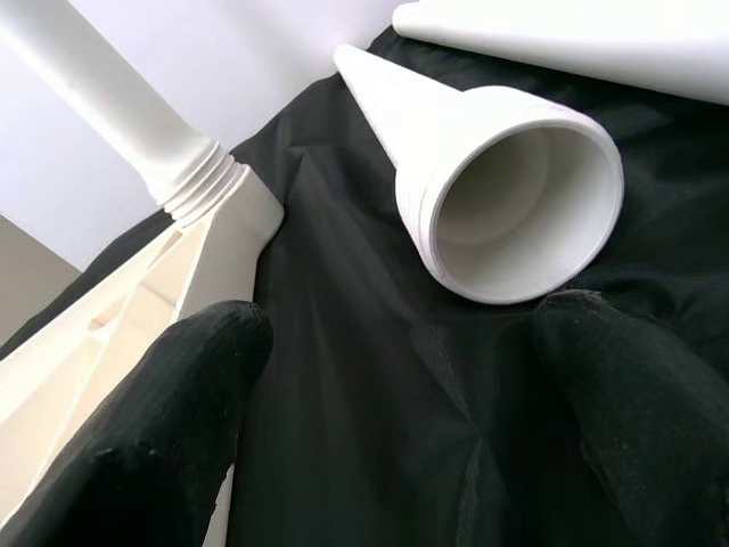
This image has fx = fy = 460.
Q: Looking at this photo, is the point at column 464, row 480 or the point at column 516, row 54 farther from where the picture was taken?
A: The point at column 516, row 54 lies farther out.
Q: Quick one: the point at column 404, row 449 or the point at column 318, row 316, which is farther out from the camera?
A: Probably the point at column 318, row 316.
Q: Q: distance between the point at column 608, row 451 and the point at column 443, row 326 (inches)?
A: approx 2.4 inches
Q: Give me the direct distance from the point at column 516, row 54 to the point at column 464, row 480. Give it in inches.
A: Around 7.4 inches, point to point.
Q: Where along the depth axis is the point at column 317, row 288, counting from the camera (inches)?
A: 8.3 inches.
